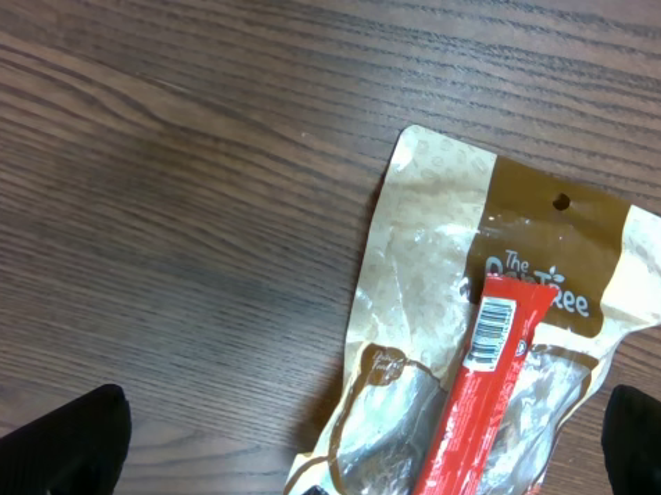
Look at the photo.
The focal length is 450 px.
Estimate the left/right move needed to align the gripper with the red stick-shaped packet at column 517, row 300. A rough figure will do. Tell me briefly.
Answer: Around 67 mm right.
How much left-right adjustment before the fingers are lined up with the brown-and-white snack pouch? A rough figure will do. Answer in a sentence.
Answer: That's 52 mm right.
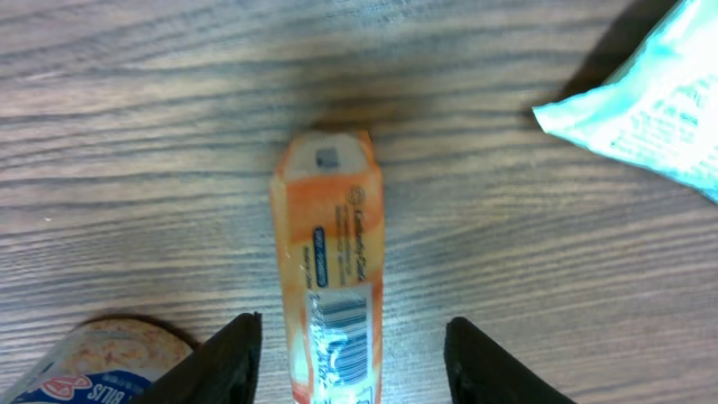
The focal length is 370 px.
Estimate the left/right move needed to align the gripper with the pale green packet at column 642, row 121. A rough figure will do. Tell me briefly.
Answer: Around 81 mm right.
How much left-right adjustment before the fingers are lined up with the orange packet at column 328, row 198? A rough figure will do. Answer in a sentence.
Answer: That's 6 mm left.
